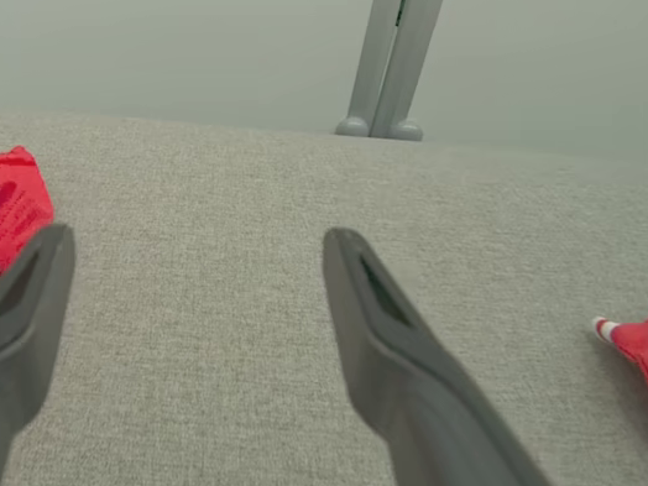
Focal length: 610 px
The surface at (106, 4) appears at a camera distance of 60.9 centimeters.
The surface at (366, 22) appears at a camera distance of 67.7 centimeters.
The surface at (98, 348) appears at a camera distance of 22.0 centimeters.
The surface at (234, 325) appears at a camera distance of 24.4 centimeters.
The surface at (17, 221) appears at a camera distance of 23.6 centimeters.
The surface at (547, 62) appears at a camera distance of 74.1 centimeters.
